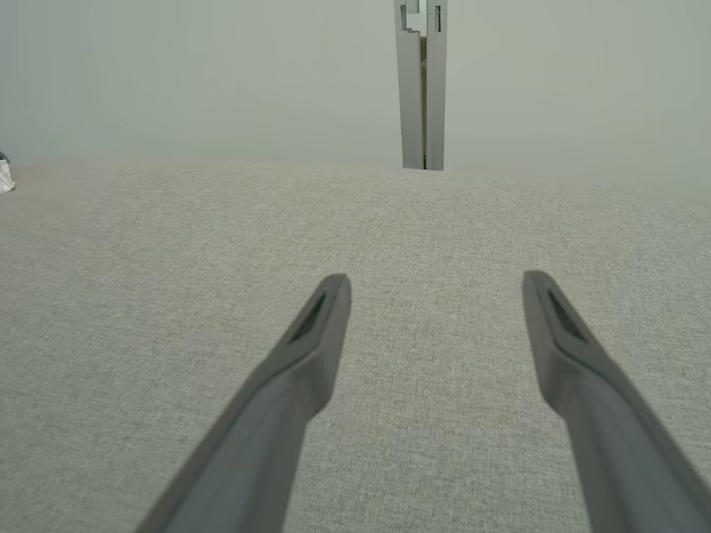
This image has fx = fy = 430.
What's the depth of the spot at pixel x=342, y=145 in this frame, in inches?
~31 inches
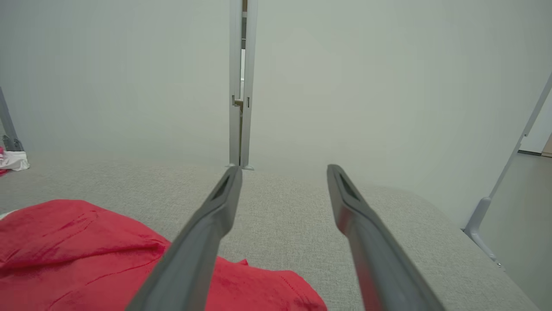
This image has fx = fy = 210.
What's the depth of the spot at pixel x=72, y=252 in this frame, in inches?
~8 inches
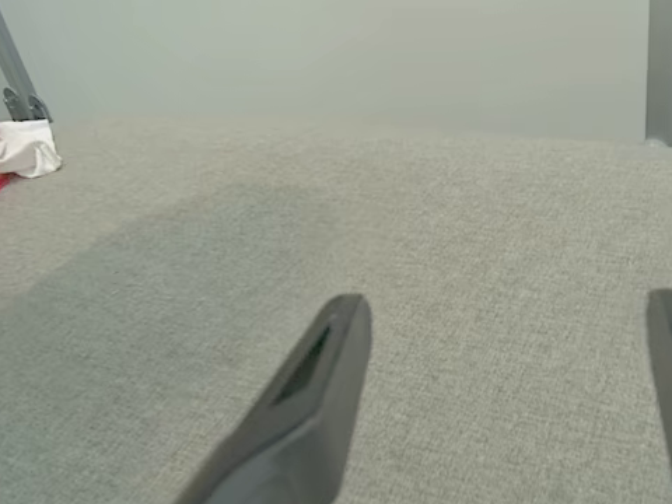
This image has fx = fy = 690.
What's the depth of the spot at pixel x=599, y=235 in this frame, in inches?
~12 inches
